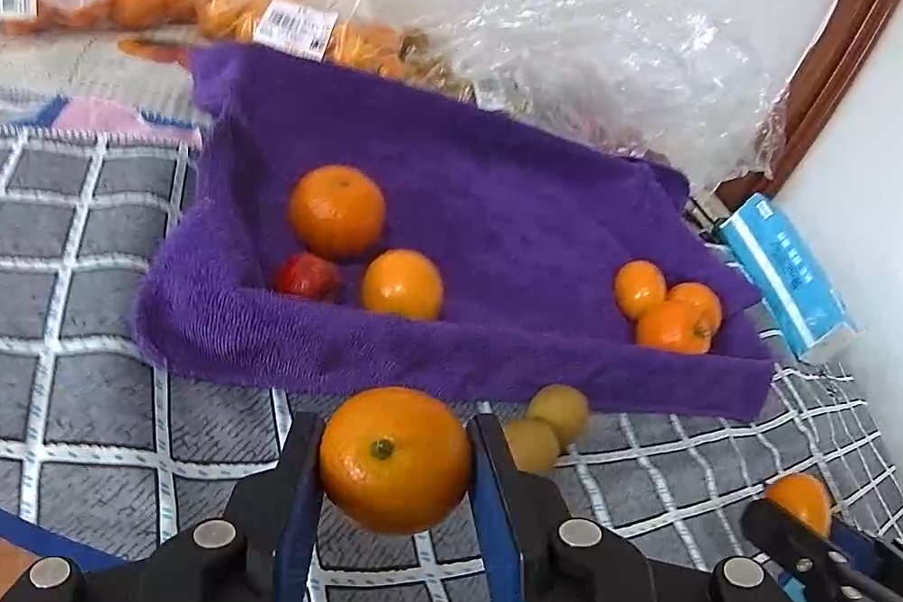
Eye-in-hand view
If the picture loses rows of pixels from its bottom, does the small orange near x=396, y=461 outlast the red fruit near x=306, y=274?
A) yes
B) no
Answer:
B)
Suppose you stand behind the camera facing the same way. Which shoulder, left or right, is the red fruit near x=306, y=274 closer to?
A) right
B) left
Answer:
B)
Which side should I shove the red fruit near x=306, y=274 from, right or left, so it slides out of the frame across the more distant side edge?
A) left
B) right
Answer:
A)
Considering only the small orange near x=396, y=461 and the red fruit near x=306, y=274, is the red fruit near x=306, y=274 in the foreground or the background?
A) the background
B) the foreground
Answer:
A)
